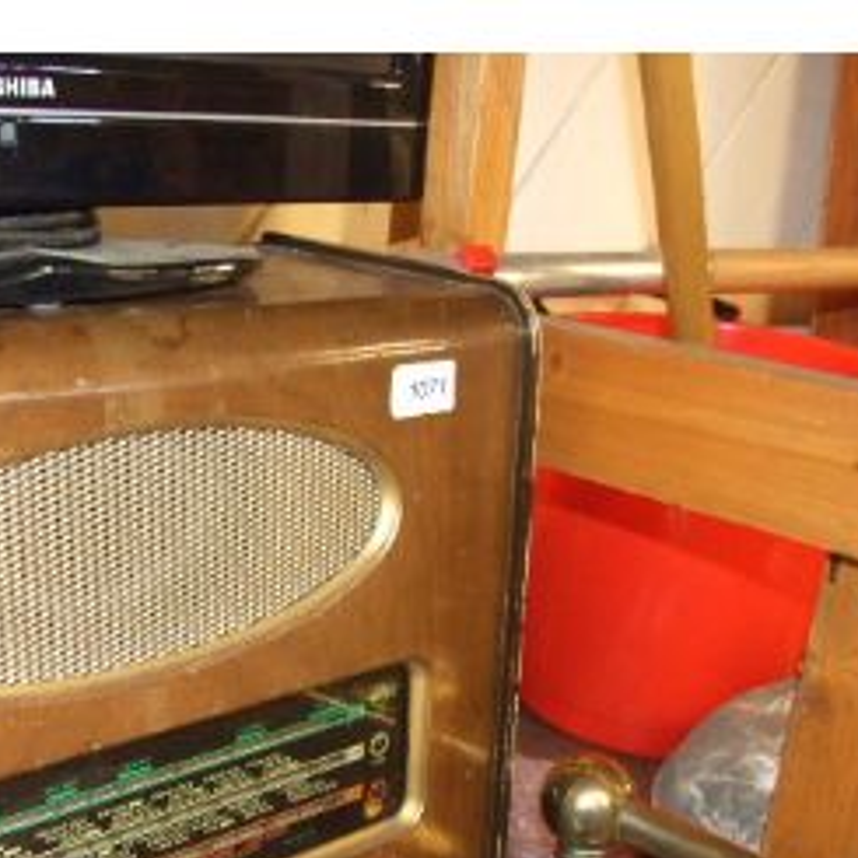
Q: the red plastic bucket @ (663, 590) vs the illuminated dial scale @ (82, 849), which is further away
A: It's the red plastic bucket.
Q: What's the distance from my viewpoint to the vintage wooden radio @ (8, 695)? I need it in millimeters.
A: Roughly 761 millimeters from the viewpoint.
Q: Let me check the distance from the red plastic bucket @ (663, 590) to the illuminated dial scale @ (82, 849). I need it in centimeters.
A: I'd say 63.9 centimeters.
